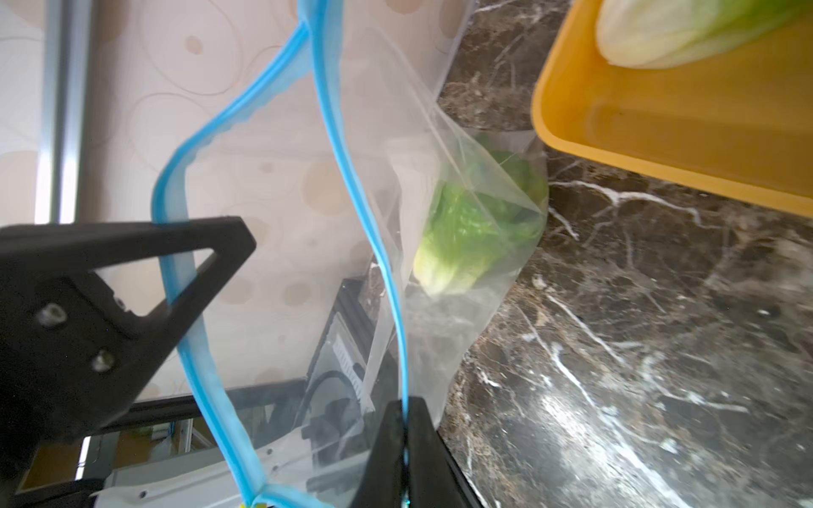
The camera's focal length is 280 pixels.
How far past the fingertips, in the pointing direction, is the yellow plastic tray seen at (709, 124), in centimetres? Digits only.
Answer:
17.5
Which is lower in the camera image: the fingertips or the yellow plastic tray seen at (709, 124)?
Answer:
the fingertips
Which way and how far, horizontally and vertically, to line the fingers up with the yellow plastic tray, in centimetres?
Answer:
right by 23.3, up by 7.3
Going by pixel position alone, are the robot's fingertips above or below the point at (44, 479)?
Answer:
above
